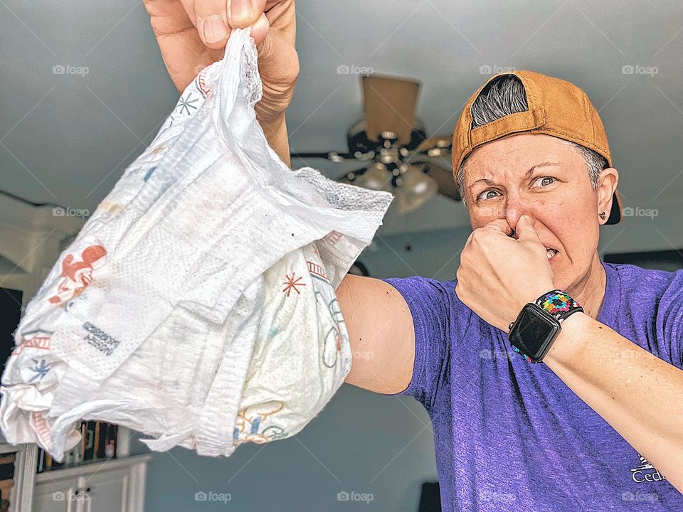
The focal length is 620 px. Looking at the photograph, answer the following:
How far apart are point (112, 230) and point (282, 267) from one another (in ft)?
0.57

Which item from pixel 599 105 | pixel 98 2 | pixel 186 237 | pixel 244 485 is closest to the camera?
pixel 186 237

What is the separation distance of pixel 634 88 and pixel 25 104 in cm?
293

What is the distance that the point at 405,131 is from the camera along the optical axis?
321 cm

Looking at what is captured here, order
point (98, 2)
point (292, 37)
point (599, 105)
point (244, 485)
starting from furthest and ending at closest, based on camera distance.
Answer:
point (244, 485) → point (599, 105) → point (98, 2) → point (292, 37)

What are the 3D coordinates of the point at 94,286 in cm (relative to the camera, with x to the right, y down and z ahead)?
(-23, 3, 58)

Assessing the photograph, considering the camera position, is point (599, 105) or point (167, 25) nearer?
point (167, 25)

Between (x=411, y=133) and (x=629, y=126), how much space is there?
117 cm

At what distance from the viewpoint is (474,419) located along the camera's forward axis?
98cm

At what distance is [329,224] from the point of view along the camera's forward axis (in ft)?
2.27

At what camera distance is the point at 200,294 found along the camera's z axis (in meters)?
0.60

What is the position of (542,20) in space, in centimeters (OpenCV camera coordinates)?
(85, -100, 262)

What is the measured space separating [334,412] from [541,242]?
3.66m

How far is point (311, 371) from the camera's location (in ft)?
2.10

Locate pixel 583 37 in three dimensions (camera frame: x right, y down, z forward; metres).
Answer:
(1.05, -0.95, 2.70)

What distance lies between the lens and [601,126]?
115cm

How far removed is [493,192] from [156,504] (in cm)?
395

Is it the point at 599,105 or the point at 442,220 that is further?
the point at 442,220

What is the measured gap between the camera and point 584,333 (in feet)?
2.57

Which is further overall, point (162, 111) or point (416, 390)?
point (162, 111)

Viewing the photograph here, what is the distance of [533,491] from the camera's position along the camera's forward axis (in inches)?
36.3

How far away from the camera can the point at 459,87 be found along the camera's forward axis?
309cm

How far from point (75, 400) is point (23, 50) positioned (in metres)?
2.58
